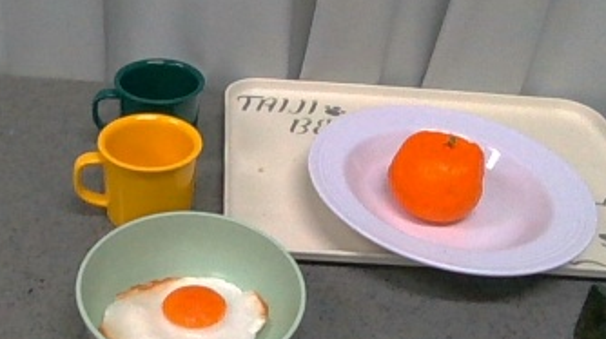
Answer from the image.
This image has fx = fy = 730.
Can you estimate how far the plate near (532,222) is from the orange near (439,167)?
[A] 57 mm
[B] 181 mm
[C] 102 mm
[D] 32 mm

[C]

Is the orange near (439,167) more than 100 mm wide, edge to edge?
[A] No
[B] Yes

[A]

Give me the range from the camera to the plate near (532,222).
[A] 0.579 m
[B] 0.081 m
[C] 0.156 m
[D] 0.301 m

[A]

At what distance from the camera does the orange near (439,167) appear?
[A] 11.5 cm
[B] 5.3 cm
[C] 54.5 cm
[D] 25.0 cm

[C]

